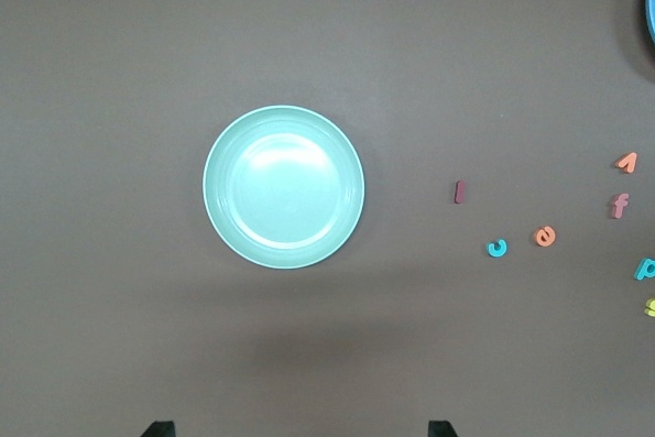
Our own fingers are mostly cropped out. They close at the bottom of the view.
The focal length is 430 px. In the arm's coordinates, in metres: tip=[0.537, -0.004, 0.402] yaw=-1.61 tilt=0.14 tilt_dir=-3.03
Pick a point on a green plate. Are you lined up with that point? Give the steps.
Green plate: pixel (284, 187)
Where the gripper would land: (315, 250)
Gap right in the image ≈ -0.038 m
Gap up in the image ≈ 0.080 m
Image right, in the arm's axes = (cos(yaw), sin(yaw)) = (cos(-1.61), sin(-1.61)) = (-0.039, -0.999)
Image up, in the arm's axes = (-sin(yaw), cos(yaw)) = (0.999, -0.039)
Move = gap right × image right + gap up × image up = -0.038 × (-0.039, -0.999) + 0.080 × (0.999, -0.039) = (0.081, 0.035) m
New position = tip + move = (0.537, -0.004) + (0.081, 0.035) = (0.618, 0.031) m
Length of the move = √(0.081² + 0.035²) = 0.088 m
Lined up (within 0.02 m)? 0.088 ≥ 0.02, so no
